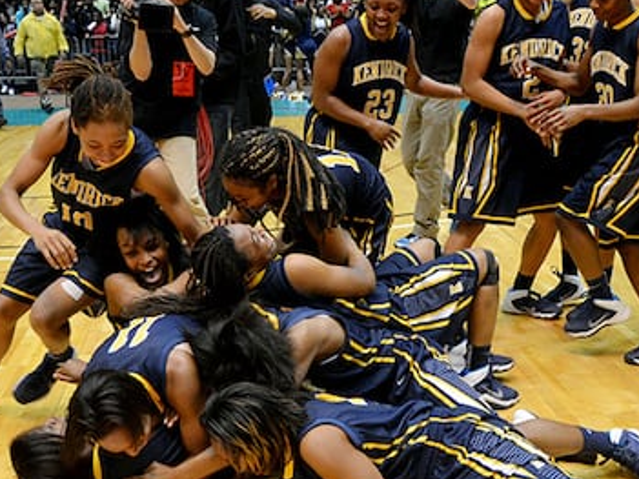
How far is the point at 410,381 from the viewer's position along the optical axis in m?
3.11

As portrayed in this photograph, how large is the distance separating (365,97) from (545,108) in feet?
2.72

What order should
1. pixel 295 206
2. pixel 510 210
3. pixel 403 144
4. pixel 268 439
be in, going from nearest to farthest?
pixel 268 439
pixel 295 206
pixel 510 210
pixel 403 144

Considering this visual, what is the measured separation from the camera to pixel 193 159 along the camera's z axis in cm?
500

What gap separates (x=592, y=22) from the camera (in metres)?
4.49

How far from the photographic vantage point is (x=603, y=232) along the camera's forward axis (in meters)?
4.23

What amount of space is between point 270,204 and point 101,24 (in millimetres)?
13213

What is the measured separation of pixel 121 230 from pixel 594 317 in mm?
2166

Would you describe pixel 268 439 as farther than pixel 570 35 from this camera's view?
No

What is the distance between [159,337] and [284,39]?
12.0 meters

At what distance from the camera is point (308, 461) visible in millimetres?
2692

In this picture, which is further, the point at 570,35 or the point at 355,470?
the point at 570,35

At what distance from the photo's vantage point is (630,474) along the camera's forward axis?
3.15 metres

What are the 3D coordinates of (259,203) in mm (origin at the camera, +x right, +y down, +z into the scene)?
(-190, -115, 3259)

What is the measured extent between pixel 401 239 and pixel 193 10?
6.87 feet

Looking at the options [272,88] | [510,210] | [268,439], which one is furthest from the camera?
[272,88]

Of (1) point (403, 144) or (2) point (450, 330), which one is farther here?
(1) point (403, 144)

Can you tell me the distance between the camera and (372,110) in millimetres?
4676

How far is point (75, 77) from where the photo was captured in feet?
12.2

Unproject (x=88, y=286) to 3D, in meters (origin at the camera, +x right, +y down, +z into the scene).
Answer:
(-0.82, 0.17, 3.66)

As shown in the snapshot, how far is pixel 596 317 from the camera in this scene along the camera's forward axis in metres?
4.54

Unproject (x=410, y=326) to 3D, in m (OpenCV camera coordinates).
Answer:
(0.30, 0.29, 3.42)

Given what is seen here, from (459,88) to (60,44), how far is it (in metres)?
10.7
